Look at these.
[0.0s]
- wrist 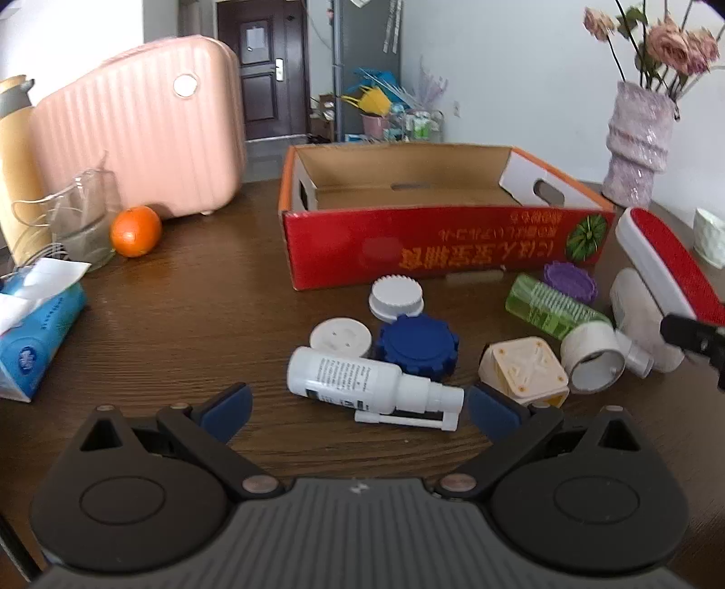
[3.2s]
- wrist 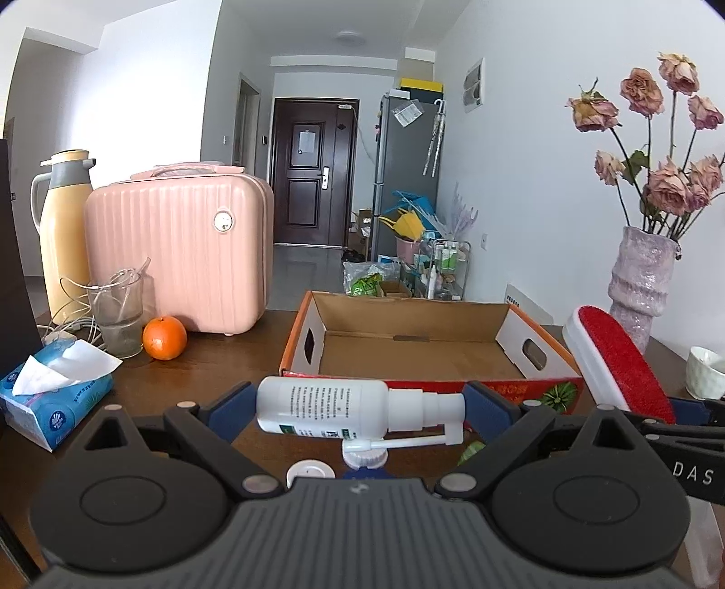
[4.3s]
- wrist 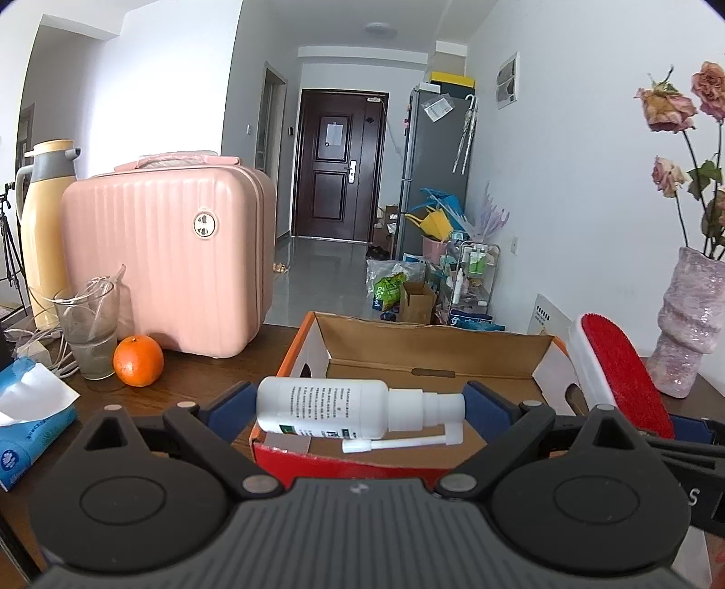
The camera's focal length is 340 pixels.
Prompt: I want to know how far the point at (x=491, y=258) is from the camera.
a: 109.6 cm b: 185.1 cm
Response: b

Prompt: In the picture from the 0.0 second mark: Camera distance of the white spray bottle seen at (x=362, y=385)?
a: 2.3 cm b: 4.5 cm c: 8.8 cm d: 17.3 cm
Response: d

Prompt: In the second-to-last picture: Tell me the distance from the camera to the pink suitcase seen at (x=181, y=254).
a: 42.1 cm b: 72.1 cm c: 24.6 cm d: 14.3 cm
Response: a

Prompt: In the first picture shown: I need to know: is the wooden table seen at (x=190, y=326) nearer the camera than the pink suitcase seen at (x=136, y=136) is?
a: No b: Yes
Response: b

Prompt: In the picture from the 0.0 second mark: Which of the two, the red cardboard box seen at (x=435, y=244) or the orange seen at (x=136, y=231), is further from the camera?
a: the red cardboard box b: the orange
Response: b

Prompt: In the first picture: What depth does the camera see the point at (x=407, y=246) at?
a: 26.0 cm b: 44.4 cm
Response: a

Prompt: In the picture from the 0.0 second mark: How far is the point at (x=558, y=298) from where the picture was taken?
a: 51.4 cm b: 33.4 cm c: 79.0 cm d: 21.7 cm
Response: d

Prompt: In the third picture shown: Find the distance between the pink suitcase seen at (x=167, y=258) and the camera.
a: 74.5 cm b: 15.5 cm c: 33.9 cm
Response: c

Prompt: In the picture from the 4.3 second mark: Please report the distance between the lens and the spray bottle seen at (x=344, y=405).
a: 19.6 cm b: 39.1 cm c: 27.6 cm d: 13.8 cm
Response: d

